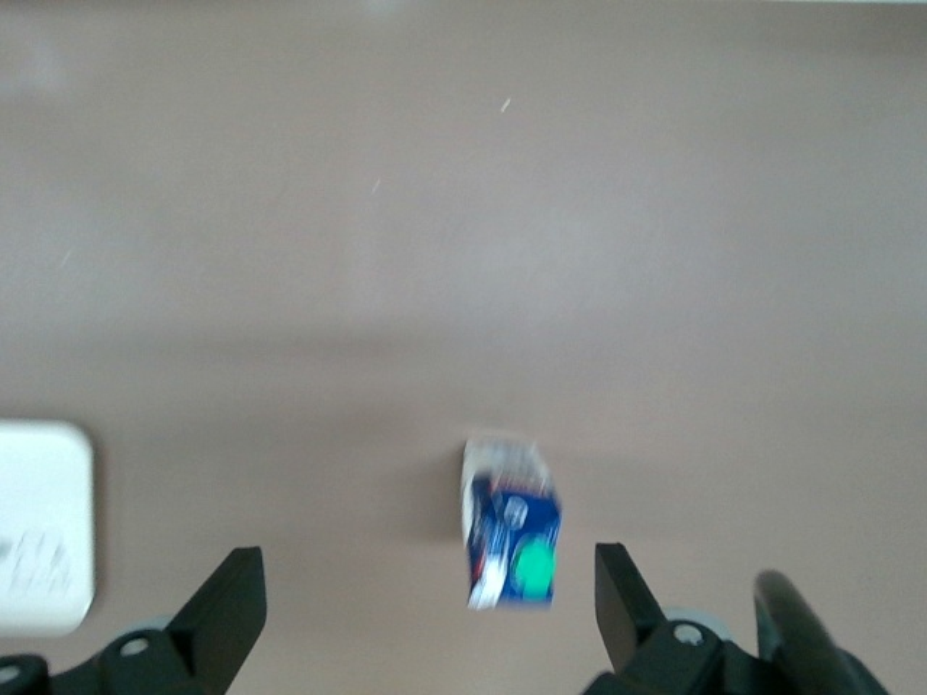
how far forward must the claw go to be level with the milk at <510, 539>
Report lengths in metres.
0.245 meters.
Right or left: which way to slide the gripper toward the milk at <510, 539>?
Right.
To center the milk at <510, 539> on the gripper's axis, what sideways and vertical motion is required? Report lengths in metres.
0.046 meters right, 0.112 meters down.
